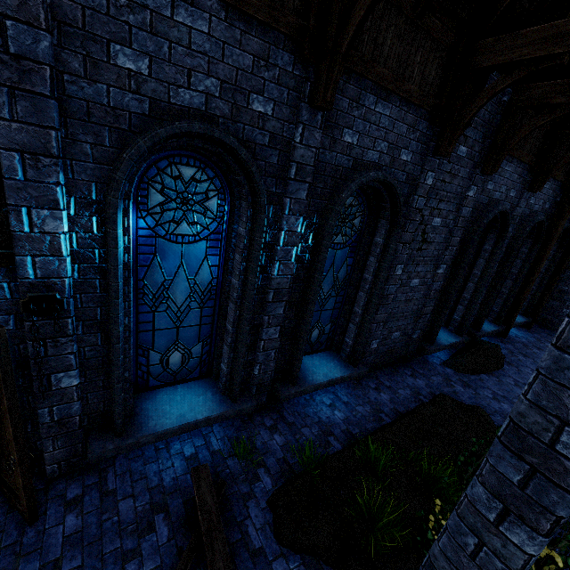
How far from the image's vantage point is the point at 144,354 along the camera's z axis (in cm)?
441

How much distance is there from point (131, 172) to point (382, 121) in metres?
3.88

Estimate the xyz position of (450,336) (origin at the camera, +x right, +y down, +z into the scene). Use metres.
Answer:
(5.33, 1.65, 9.20)

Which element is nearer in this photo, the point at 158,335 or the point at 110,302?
the point at 110,302

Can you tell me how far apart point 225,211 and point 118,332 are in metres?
2.16

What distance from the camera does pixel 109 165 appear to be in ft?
9.75

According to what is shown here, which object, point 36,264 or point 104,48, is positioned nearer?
point 104,48

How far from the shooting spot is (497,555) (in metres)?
2.06

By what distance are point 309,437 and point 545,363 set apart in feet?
14.3

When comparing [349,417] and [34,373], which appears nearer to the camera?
[34,373]

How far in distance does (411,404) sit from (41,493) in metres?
6.81

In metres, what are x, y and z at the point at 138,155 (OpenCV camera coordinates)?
(-1.46, -1.29, 2.84)

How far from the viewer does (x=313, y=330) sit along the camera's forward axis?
6320mm

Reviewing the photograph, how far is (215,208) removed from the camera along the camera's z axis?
13.5 ft

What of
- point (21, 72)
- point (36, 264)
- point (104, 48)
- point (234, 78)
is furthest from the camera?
point (234, 78)

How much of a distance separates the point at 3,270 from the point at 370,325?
248 inches

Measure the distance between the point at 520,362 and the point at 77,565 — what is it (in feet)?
40.4

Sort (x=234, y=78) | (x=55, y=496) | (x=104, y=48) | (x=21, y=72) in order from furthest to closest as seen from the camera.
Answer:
(x=55, y=496), (x=234, y=78), (x=104, y=48), (x=21, y=72)

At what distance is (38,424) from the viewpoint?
3689mm

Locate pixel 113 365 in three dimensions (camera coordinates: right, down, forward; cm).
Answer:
(-214, 101, 356)

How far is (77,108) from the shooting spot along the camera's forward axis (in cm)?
268

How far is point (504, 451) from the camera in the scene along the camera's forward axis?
2.00 meters

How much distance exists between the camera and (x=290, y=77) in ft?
11.8
